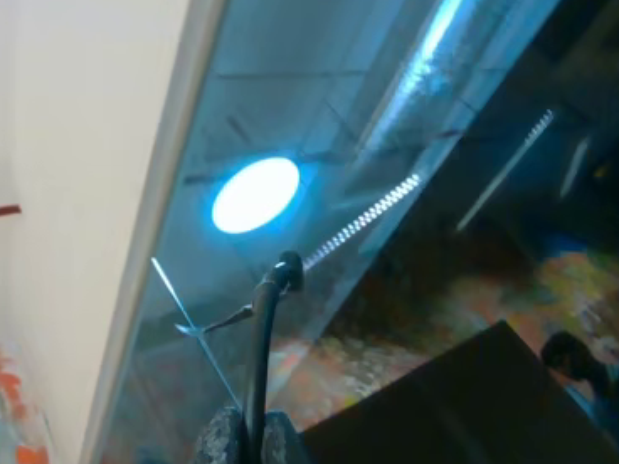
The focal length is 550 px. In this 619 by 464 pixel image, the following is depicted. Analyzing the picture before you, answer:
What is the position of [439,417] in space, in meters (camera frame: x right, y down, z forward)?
(0.290, 0.418, 1.251)

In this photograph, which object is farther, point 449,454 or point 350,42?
point 350,42

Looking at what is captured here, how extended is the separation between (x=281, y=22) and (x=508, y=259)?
7.932 ft

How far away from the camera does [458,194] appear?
11.793ft

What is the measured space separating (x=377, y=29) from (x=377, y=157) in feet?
2.174

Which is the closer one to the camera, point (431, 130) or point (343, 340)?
point (431, 130)

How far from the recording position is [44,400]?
2336mm

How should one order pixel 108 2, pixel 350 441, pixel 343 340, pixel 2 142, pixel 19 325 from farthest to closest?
pixel 343 340 > pixel 19 325 > pixel 2 142 > pixel 350 441 > pixel 108 2

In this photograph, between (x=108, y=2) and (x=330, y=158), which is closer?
(x=108, y=2)

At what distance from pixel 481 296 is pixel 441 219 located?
55.0cm

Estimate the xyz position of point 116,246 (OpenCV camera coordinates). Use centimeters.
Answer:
(-47.8, 3.5, 131.5)

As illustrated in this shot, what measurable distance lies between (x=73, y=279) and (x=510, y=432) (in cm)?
128.7

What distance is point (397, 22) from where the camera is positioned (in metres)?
2.097

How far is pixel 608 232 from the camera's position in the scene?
321.6cm

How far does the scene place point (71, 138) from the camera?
54.32 inches

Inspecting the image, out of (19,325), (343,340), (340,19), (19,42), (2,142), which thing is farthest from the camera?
(343,340)

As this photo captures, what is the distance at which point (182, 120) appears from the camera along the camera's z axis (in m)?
1.012

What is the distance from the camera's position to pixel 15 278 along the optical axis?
223.7 centimetres

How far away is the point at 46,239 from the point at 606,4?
2.864 m

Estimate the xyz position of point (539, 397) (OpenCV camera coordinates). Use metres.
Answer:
(0.556, 0.404, 1.377)

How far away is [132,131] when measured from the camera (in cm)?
111.3

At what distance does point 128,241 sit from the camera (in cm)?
124.7

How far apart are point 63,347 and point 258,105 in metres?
1.146
